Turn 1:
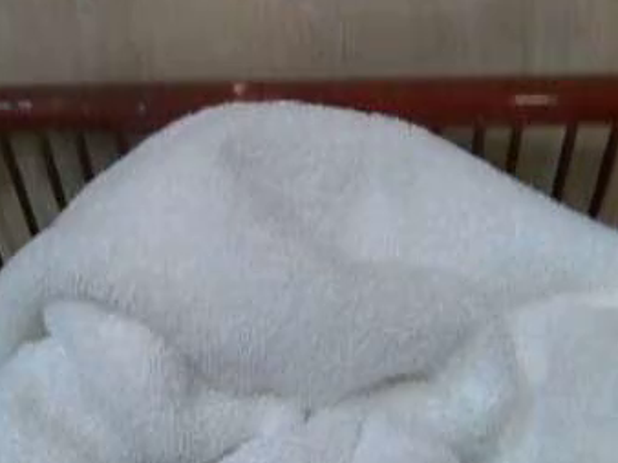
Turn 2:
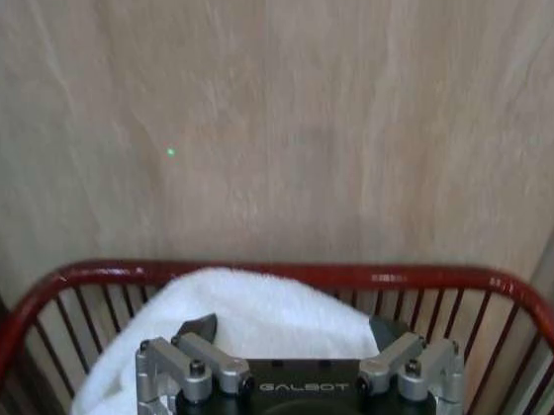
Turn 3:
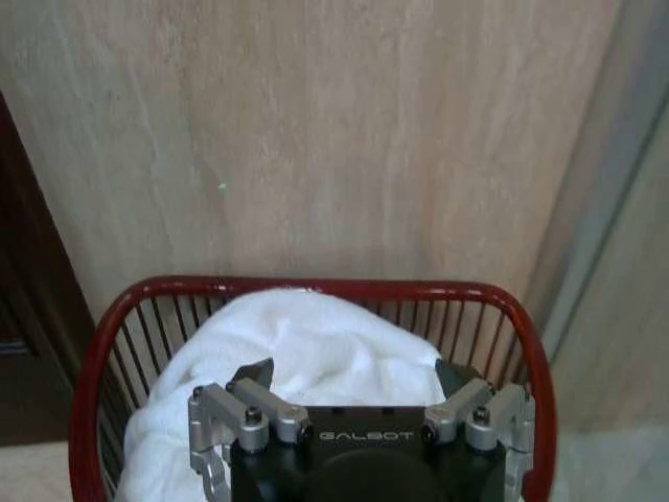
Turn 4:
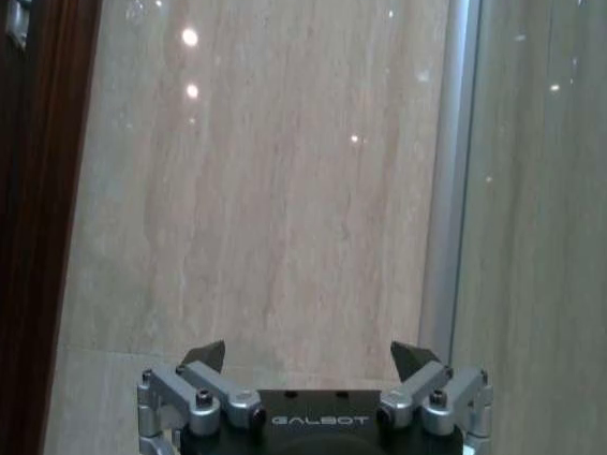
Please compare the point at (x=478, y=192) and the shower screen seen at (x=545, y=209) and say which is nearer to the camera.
The point at (x=478, y=192).
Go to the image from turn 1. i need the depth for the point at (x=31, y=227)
26.5 centimeters.
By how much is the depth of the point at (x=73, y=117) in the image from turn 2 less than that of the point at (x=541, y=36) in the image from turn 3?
5.9 centimeters.
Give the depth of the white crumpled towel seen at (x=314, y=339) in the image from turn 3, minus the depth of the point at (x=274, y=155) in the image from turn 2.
8.4 centimeters.
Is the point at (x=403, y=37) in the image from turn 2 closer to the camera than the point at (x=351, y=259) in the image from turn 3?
Yes.
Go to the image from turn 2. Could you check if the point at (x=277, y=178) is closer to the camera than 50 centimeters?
Yes.
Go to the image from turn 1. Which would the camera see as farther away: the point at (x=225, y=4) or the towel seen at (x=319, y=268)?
The point at (x=225, y=4).
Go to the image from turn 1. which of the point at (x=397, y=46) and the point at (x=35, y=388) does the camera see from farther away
The point at (x=397, y=46).
